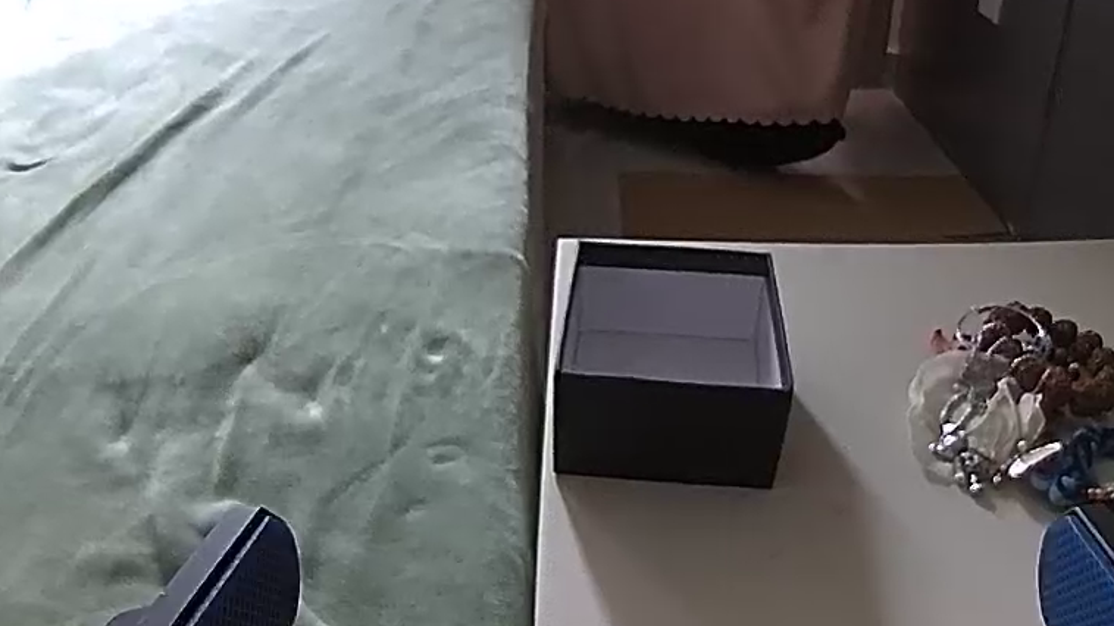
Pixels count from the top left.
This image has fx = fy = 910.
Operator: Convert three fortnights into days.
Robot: 42 days
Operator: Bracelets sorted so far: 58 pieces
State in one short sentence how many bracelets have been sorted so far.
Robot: 58 bracelets have been sorted so far.
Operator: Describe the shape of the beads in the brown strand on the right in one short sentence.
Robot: The brown beads are round.
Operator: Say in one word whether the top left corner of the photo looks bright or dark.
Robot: Bright
Operator: how wide would u say the open black box at column 675, row 382 is
(in cm)
Robot: 11
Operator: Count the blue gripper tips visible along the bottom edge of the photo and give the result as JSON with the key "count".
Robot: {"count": 2}
